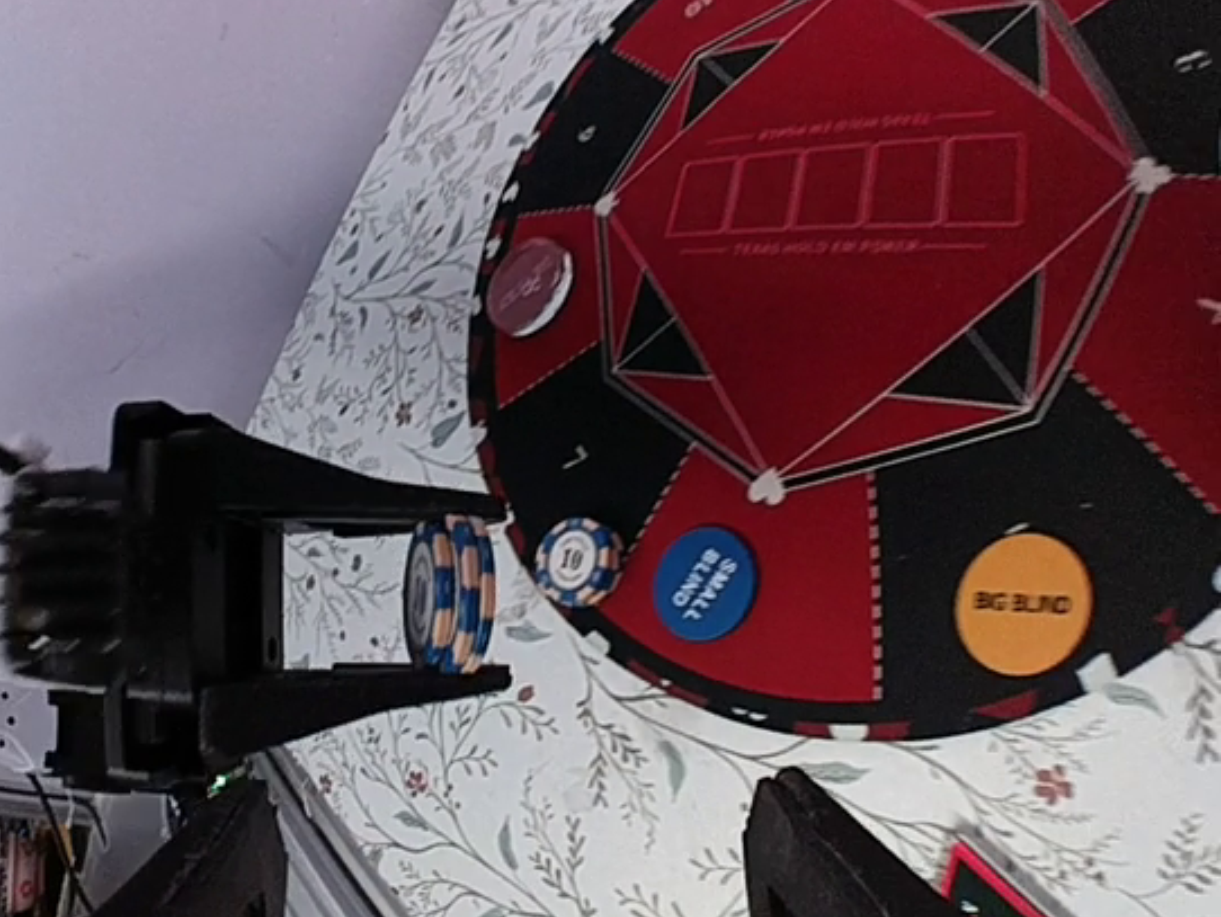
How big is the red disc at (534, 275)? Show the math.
Actual span ≈ 5.8 cm
Endpoints: (507, 331), (551, 242)
Span in pixels = √((551 − 507)² + (331 − 242)²) = 99 px
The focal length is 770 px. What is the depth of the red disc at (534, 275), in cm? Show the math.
Depth = focal length × actual span / span in pixels = 770 × 5.8 / 99 = 45.1 cm
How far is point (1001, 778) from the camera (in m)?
0.203
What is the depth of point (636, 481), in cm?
35.7
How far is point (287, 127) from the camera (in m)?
0.684
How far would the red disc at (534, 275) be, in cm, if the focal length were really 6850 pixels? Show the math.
Depth = focal length × actual span / span in pixels = 6850 × 5.8 / 99 = 401.3 cm
